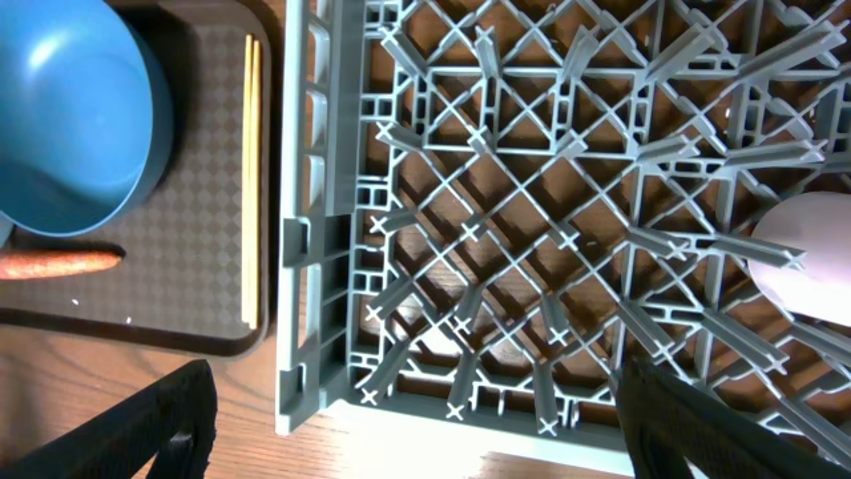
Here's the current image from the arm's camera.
(1) How far into the scene is the blue dish at (87, 121), counting from the camera? Measure in inches. Roughly is fine. Number only.
Solution: 15
(2) How far left or right of the fingertips is the blue dish at (87, 121)? Measure in inches. Roughly is fine.
Solution: 12 left
